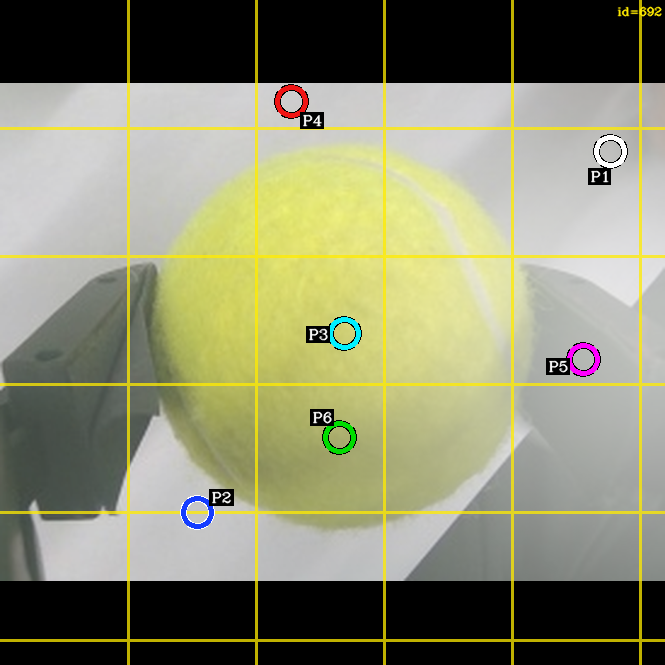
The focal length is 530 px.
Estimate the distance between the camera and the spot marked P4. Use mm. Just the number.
172
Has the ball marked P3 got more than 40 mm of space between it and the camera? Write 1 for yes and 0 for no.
1
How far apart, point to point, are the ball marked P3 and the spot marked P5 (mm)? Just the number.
38
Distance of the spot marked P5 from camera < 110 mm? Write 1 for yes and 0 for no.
1
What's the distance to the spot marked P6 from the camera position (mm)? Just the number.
72
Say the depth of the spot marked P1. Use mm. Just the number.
204
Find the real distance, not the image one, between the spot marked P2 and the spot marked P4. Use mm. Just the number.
148
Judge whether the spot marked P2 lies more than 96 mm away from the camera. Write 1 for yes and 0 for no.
1
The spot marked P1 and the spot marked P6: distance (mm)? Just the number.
189
